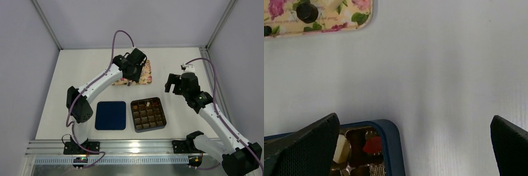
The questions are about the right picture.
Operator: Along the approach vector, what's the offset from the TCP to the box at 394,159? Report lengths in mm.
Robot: 43mm.
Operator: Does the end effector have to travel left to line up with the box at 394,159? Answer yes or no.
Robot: Yes.
